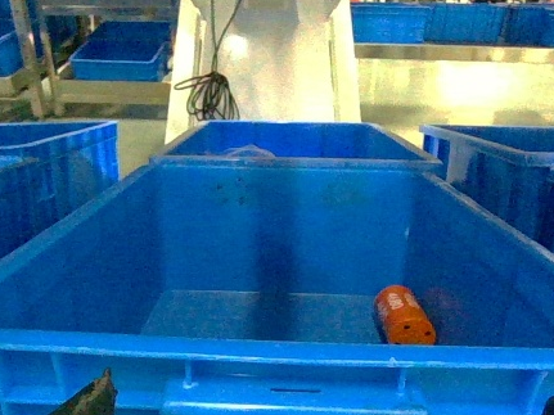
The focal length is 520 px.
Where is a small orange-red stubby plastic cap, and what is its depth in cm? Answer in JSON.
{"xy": [404, 316], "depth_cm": 49.9}
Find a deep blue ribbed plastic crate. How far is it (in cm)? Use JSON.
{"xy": [289, 359], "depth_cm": 19.3}
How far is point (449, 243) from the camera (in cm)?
47.1
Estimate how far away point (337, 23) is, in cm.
129.6
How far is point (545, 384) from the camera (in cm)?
20.6
